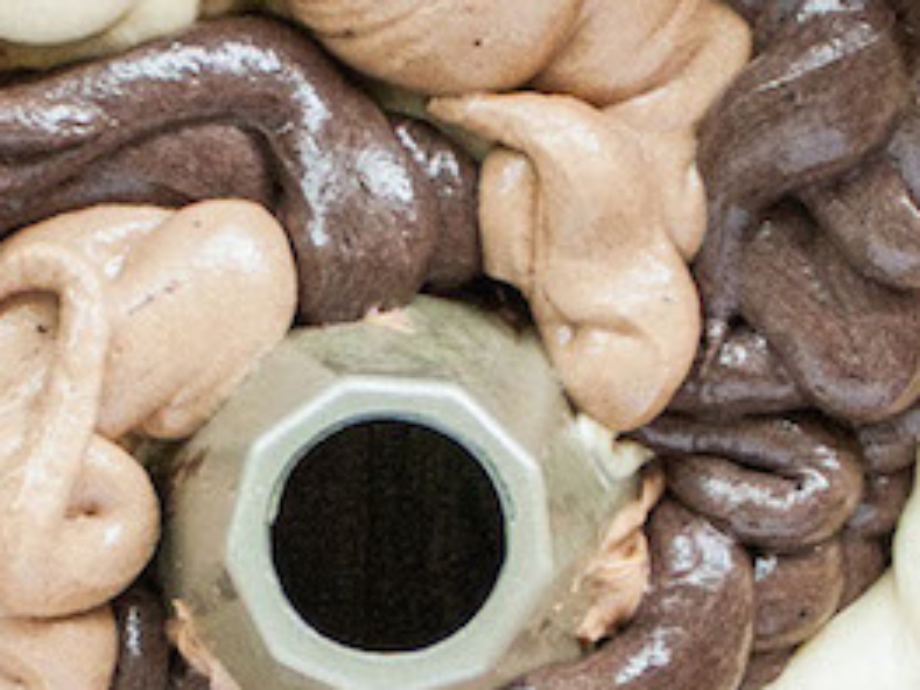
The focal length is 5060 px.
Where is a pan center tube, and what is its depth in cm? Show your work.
Location: (393, 530)
Opposite edges: (225, 677), (557, 383)
Size in pixels = √((557 - 225)² + (677 - 383)²) = 443 px
True size ≈ 4.9 cm
Distance from the camera = focal length · true size / size in pixels = 5060 · 4.9 / 443 = 56.0 cm
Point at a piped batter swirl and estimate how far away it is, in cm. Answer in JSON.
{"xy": [260, 127], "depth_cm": 55.5}
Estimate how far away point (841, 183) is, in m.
0.549
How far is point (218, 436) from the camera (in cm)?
55.9
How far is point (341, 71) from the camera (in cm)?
55.8
